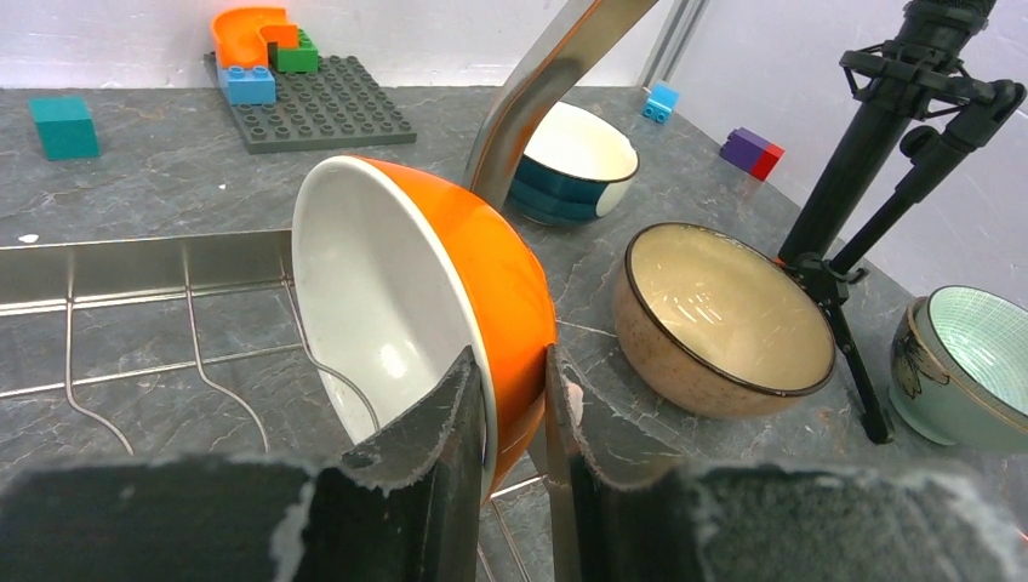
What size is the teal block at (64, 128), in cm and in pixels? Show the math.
True size ≈ 3.3 cm
Opposite edges: (57, 98), (71, 157)
Size in the image = √((71 − 57)² + (157 − 98)²) = 61 px
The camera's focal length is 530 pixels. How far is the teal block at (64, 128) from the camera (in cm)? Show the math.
Distance from the camera = focal length × true size / size in the image = 530 × 3.3 / 61 = 28.7 cm
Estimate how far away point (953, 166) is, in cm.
32.7
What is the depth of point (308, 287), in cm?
19.4
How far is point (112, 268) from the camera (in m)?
0.26
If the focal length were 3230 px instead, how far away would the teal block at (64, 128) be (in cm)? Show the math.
Distance from the camera = focal length × true size / size in the image = 3230 × 3.3 / 61 = 174.7 cm
